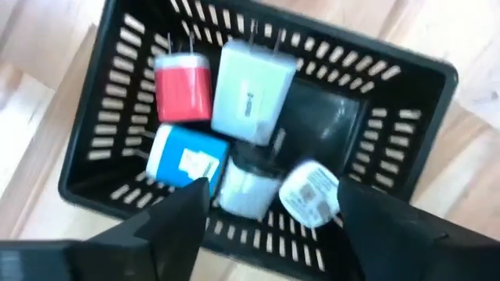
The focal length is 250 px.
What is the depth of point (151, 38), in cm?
13.4
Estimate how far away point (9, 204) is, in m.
0.175
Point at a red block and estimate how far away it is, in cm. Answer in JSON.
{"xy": [185, 90], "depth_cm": 13.1}
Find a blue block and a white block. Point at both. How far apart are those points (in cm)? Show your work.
Blue block: at (185, 159), depth: about 13.1 cm
White block: at (251, 92), depth: about 12.6 cm
Difference in the image plane: about 4.8 cm
Depth difference = 13.1 - 12.6 = 0.5 cm
Distance = sqrt(difference in the image plane^2 + depth difference^2) = sqrt(4.8^2 + 0.5^2) = 4.8 cm
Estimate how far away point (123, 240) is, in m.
0.056
